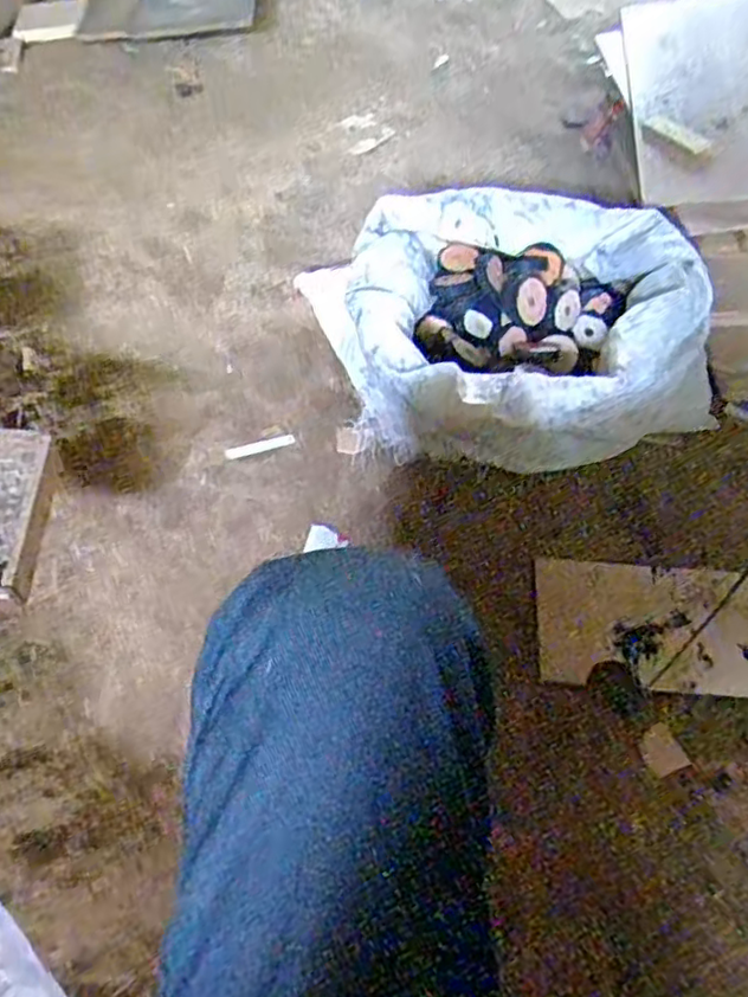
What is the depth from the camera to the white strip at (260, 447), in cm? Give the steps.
Edge pixels: (224, 457), (295, 438)
Real size parallel to the image plane ~ 8.5 cm
Size in pixels = sqrt((295 - 224)**2 + (457 - 438)**2) = 73 px
Focal length ~ 750 px
Depth = focal length * real size / size in pixels = 750 * 8.5 / 73 = 87.3 cm
